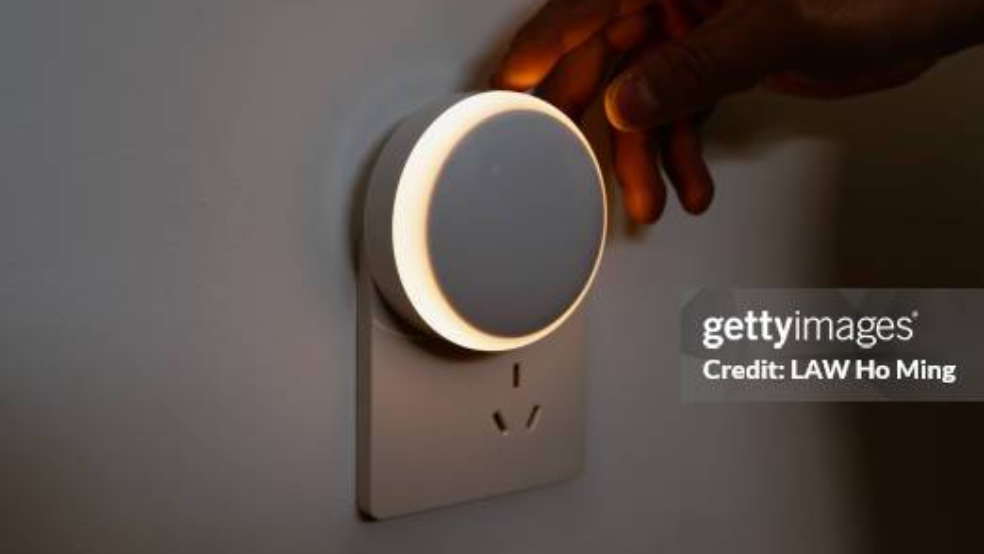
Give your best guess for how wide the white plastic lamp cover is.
Just about 0.08 meters.
